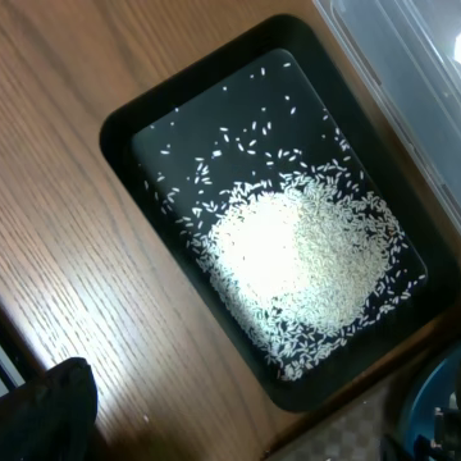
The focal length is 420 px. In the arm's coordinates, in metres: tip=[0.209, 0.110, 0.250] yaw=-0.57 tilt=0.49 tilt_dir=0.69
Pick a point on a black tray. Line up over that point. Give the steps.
Black tray: pixel (283, 37)
Going straight down, the gripper lands at: (222, 274)
Gap right in the picture ≈ 0.048 m
Gap up in the picture ≈ 0.199 m
Picture right, in the arm's axes = (cos(yaw), sin(yaw)) = (cos(-0.57), sin(-0.57)) = (0.842, -0.540)
Picture up, in the arm's axes = (-sin(yaw), cos(yaw)) = (0.540, 0.842)
Move = gap right * picture right + gap up * picture up = 0.048 * (0.842, -0.540) + 0.199 * (0.540, 0.842) = (0.148, 0.142) m
Target = tip + move = (0.209, 0.110) + (0.148, 0.142) = (0.357, 0.252) m
Distance to move = sqrt(0.148^2 + 0.142^2) = 0.205 m
Lined up to begin with (within 0.02 m)? 0.205 >= 0.02, so no
